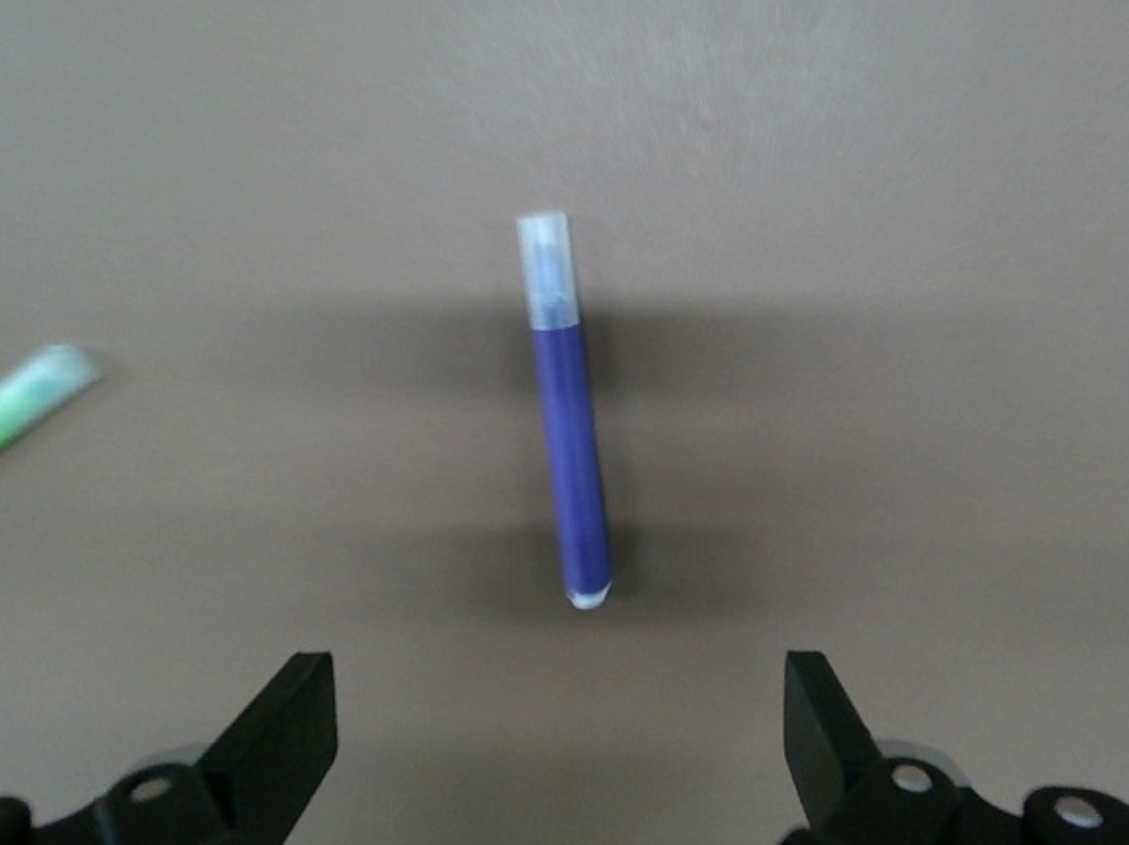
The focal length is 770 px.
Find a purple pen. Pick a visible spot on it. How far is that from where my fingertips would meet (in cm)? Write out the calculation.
Where the fingertips would meet: at (561, 669), depth ≈ 16.4 cm
Purple pen: at (568, 416), depth ≈ 24.5 cm
Ahead = object depth - fingertip depth = 24.5 - 16.4 = 8.1 cm
Right of the fingertips ≈ -0.3 cm
Down from the fingertips ≈ -5.1 cm
Total distance = √(ahead² + right² + down²) = √(8.1² + (-0.3)² + (-5.1)²) = 9.6 cm
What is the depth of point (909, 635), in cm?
27.2
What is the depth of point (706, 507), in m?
0.26
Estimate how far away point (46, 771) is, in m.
0.30
